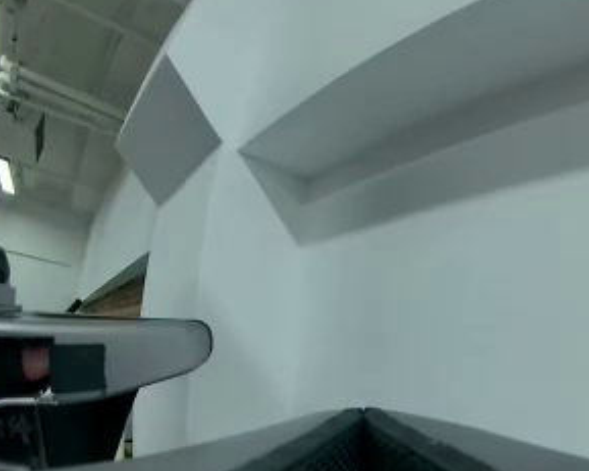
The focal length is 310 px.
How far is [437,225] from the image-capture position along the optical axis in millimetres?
393

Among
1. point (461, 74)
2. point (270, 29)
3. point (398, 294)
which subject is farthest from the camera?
point (270, 29)

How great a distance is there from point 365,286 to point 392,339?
0.315ft

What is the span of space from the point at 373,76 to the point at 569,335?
39.4 centimetres

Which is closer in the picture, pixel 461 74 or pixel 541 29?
pixel 541 29

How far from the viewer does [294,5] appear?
0.637m

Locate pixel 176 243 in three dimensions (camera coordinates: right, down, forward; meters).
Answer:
(-0.241, 0.015, 0.632)

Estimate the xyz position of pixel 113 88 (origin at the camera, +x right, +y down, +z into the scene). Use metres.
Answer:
(-1.584, -1.242, 2.456)

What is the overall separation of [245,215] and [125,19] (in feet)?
7.301

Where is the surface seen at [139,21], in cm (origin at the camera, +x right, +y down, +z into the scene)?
(-111.5, -144.7, 187.5)

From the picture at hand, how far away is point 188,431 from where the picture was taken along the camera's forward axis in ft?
1.328

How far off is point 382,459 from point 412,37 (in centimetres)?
39.2

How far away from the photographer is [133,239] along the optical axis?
4.623ft

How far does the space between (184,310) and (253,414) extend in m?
0.204

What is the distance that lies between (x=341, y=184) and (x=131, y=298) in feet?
5.550

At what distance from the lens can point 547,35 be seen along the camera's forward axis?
0.798ft

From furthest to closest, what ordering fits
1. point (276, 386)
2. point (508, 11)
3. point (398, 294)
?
point (276, 386), point (398, 294), point (508, 11)

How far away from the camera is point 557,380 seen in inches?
8.82

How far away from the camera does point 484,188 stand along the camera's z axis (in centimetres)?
35.0

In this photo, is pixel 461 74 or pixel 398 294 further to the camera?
pixel 398 294

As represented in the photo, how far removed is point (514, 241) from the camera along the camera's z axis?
30.3 cm

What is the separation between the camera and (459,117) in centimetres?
40.3

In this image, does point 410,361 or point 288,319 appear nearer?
point 410,361
